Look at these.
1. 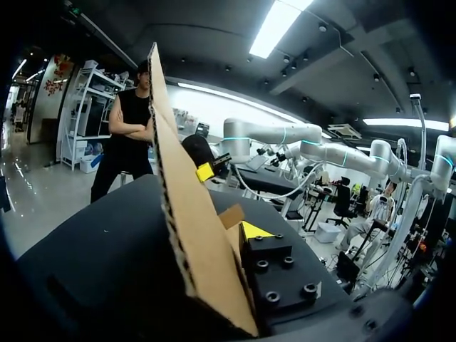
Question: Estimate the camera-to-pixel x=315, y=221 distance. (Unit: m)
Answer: I'd say 2.74 meters.

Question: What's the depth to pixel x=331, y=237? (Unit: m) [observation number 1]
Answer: Roughly 1.76 meters from the viewpoint.

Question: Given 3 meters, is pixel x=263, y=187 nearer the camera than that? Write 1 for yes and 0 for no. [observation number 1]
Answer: 1

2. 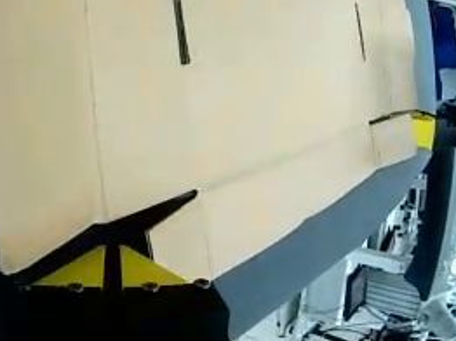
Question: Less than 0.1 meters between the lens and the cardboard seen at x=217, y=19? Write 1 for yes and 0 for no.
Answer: 0

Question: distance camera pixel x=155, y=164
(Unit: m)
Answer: Depth: 0.12 meters.

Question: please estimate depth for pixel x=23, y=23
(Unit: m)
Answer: It's roughly 0.07 meters from the lens.

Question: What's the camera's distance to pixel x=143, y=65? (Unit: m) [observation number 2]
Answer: The depth is 0.11 meters.

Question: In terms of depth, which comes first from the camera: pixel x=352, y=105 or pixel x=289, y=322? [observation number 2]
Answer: Pixel x=352, y=105 is the nearer one.

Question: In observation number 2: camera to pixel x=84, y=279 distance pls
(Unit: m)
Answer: Roughly 0.08 meters.

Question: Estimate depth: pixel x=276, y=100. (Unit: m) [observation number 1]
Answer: Estimated at 4.44 meters.

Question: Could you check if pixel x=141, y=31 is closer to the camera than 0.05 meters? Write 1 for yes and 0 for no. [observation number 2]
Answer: 0

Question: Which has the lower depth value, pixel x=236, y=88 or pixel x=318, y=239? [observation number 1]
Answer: Pixel x=318, y=239, it seems.

